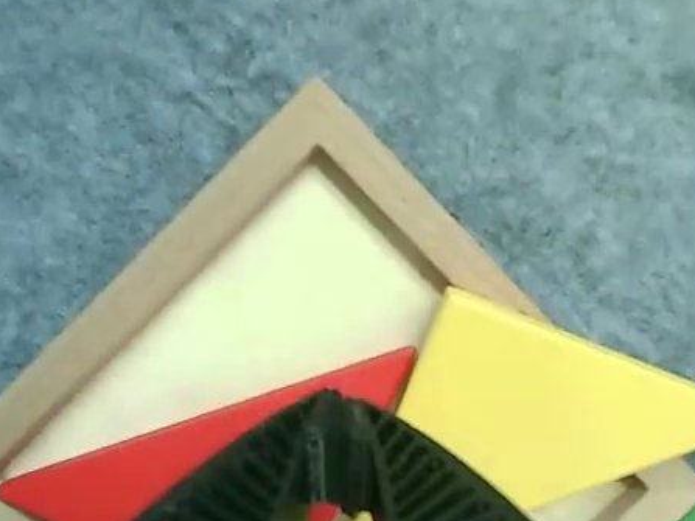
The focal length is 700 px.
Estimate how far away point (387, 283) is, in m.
0.149
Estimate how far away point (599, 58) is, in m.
0.152
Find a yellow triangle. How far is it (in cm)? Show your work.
Location: (554, 416)
Opposite edges: (548, 501), (607, 350)
Size in pixels = sqrt((607 - 548)**2 + (501 - 350)**2) = 162 px
Real size ~ 3.4 cm
Depth = focal length * real size / size in pixels = 700 * 3.4 / 162 = 14.7 cm
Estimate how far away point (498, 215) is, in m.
0.155
